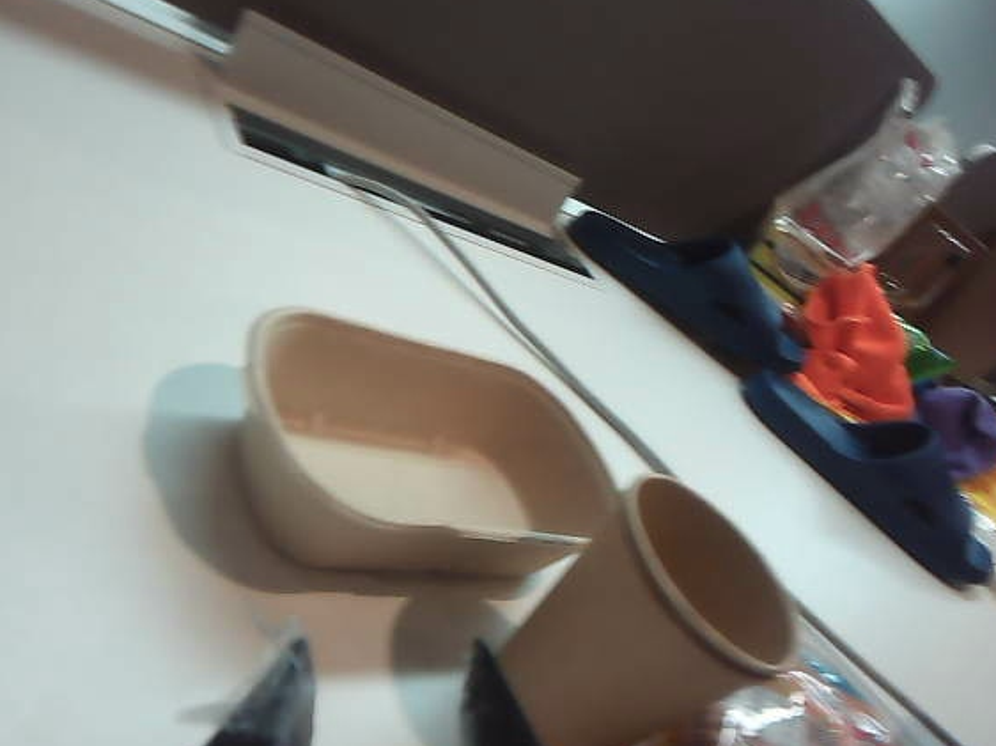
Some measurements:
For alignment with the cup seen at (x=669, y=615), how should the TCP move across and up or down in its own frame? Shift 6.9 centimetres right and 10.9 centimetres down.
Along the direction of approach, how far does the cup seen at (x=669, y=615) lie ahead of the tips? About 11.0 centimetres, forward only.
